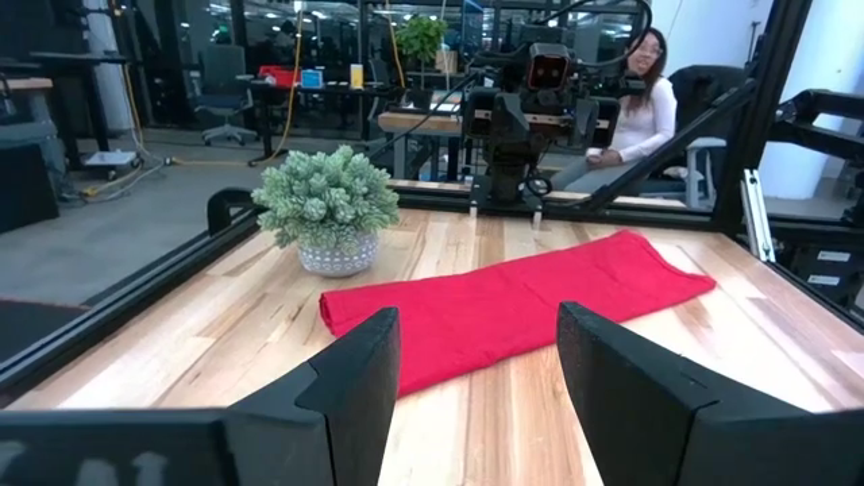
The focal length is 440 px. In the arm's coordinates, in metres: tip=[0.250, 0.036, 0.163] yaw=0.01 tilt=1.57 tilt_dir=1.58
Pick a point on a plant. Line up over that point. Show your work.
Plant: pixel (326, 195)
Where the gripper would land: below the picture
Error right in the picture ≈ -0.121 m
Error up in the picture ≈ 0.343 m
Picture right, in the arm's axes = (cos(yaw), sin(yaw)) = (cos(0.01), sin(0.01)) = (1.000, 0.010)
Picture up, in the arm's axes = (-sin(yaw), cos(yaw)) = (-0.010, 1.000)
Move = error right × picture right + error up × picture up = -0.121 × (1.000, 0.010) + 0.343 × (-0.010, 1.000) = (-0.124, 0.342) m
New position = tip + move = (0.250, 0.036) + (-0.124, 0.342) = (0.126, 0.378) m
Length of the move = √((-0.124)² + 0.342²) = 0.364 m
Lined up before moving (within 0.02 m)? 0.364 ≥ 0.02, so no
